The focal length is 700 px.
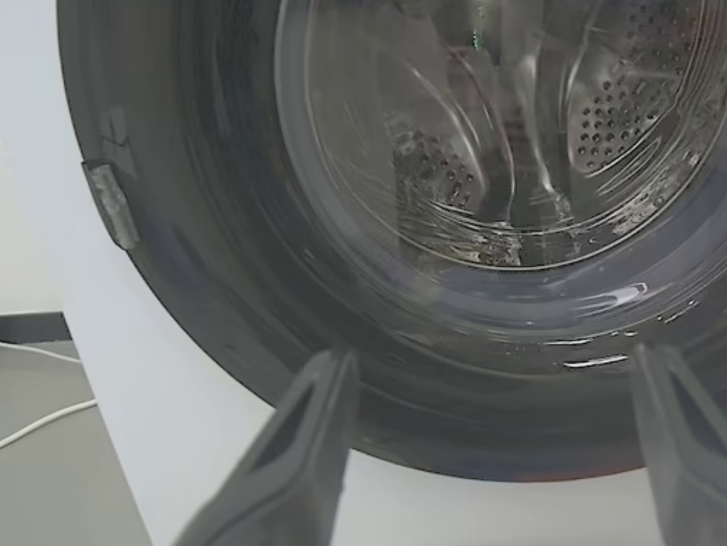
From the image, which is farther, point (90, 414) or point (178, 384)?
point (90, 414)

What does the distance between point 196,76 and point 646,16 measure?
25.1cm

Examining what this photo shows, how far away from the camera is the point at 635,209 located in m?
0.448

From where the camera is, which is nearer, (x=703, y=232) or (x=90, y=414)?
(x=703, y=232)

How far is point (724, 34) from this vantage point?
383 millimetres

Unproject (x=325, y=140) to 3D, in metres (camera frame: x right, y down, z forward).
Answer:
(-0.021, -0.078, 0.433)

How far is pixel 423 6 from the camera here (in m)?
0.404

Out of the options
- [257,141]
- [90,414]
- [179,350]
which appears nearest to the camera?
[257,141]

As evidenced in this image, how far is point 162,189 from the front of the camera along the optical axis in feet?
1.310

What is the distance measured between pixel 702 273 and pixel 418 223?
0.621ft

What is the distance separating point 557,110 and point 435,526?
0.328 meters

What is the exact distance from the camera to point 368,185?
0.449m

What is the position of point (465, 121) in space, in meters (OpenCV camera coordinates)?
(0.062, -0.094, 0.435)

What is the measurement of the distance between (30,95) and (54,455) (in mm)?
663

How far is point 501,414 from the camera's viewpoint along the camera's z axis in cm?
44.2

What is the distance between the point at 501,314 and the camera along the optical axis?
0.462 meters

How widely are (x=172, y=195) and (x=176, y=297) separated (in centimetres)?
6.0

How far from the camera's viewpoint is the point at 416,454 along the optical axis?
460mm

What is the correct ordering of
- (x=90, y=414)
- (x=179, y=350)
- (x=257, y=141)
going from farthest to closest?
(x=90, y=414) → (x=179, y=350) → (x=257, y=141)

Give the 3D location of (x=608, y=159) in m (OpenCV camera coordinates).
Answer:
(0.157, -0.075, 0.439)

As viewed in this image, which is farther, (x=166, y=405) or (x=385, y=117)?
(x=166, y=405)

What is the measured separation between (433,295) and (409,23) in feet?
0.550

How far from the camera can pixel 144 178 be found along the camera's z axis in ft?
1.289
